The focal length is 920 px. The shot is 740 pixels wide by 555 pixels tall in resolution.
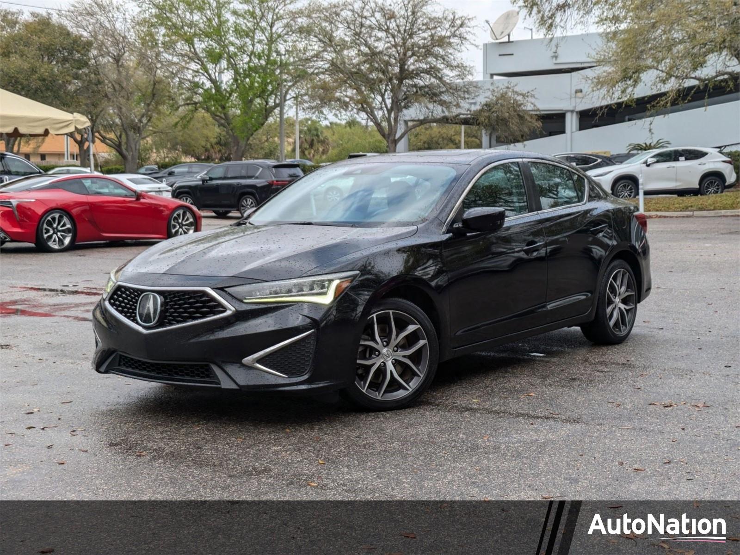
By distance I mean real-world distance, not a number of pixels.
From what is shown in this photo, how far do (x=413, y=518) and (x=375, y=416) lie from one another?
1617mm

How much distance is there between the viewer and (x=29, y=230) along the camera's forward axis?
50.8 ft

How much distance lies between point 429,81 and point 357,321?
40069mm

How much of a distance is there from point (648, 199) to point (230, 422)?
24283 mm

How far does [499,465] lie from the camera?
4.45 meters

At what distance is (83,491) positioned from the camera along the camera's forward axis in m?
4.14

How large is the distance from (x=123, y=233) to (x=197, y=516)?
44.7ft

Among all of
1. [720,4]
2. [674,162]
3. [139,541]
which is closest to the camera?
[139,541]

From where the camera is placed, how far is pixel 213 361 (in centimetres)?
500

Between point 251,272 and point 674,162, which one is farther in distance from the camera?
point 674,162

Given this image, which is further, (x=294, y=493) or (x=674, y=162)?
(x=674, y=162)

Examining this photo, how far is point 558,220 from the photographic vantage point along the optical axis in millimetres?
6828

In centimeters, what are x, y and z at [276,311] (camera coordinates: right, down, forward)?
(-51, 18, 500)

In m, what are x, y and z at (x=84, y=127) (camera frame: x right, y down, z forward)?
(-7.07, -3.72, 22.70)

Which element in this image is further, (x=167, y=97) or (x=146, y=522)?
(x=167, y=97)

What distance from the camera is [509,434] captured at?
4.98 metres

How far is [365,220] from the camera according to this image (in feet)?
19.7

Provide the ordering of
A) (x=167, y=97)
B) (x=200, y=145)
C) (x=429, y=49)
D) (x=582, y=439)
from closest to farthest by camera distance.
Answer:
(x=582, y=439)
(x=429, y=49)
(x=167, y=97)
(x=200, y=145)

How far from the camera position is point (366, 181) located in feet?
21.2

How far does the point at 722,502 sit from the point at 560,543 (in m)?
0.86

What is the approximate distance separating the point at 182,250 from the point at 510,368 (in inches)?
100

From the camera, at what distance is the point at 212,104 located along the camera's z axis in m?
52.0

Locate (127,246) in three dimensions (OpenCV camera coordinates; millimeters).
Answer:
(-4673, -601, 17656)
